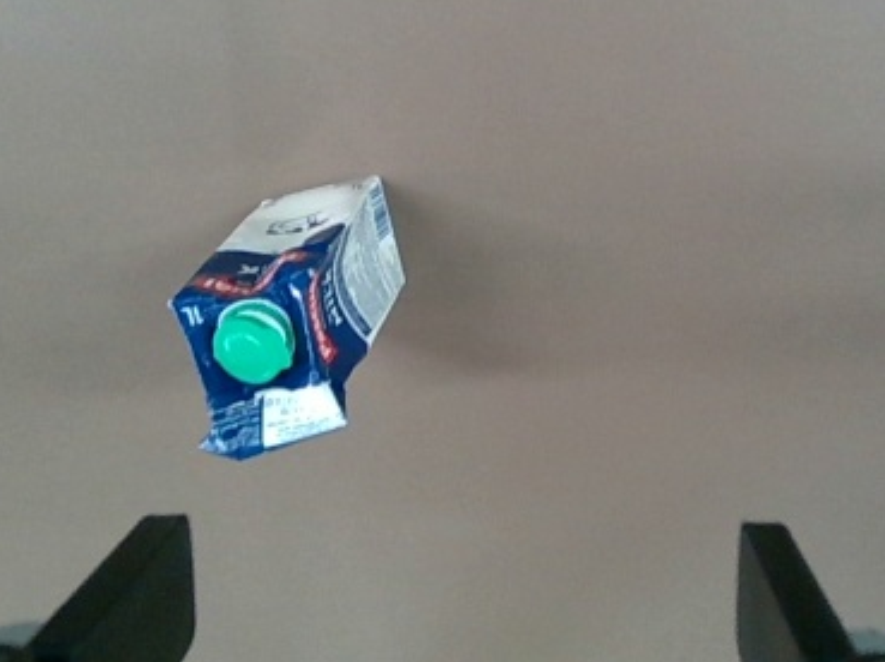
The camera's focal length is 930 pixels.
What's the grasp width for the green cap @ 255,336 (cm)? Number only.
3.3
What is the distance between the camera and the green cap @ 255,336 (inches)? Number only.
15.1
